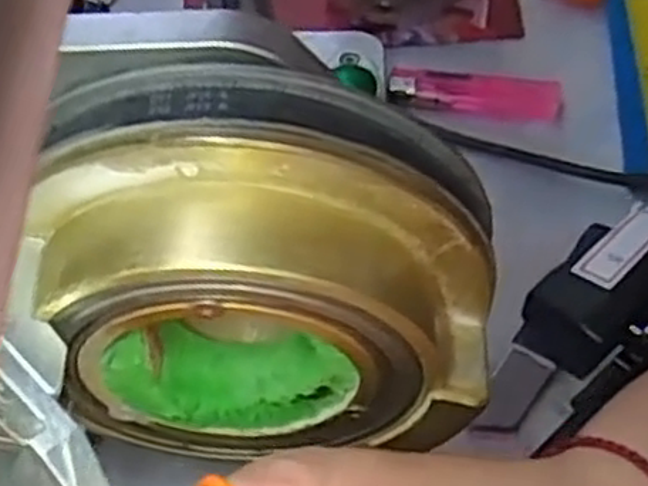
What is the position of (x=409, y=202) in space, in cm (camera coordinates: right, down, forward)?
(1.7, -0.8, 20.0)

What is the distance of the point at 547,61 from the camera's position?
468 mm

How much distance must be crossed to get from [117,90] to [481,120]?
277mm

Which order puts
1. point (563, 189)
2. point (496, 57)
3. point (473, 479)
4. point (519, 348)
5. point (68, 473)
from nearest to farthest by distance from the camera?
point (68, 473)
point (473, 479)
point (519, 348)
point (563, 189)
point (496, 57)

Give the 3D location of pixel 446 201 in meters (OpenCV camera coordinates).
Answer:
(0.025, -0.009, 0.202)

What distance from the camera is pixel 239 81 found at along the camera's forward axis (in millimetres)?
198

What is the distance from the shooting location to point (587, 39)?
0.473 m

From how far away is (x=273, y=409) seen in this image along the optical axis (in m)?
0.243

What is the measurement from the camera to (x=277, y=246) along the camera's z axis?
0.200 meters

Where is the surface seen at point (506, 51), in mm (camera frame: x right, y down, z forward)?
(87, -91, 475)

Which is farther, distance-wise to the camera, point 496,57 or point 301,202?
point 496,57

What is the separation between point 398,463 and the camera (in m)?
0.213

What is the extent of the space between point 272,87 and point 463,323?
78 mm

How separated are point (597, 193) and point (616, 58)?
80 mm

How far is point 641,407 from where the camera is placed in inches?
9.50

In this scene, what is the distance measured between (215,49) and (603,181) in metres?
0.265

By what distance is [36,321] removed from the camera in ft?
0.662

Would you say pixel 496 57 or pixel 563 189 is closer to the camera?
pixel 563 189

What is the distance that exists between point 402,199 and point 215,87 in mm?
44

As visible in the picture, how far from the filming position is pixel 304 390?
0.776 ft

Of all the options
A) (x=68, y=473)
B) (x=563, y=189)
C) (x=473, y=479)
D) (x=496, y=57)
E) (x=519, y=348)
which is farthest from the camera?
(x=496, y=57)

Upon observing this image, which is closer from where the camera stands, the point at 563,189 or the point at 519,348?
the point at 519,348

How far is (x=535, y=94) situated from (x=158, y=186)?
293 millimetres
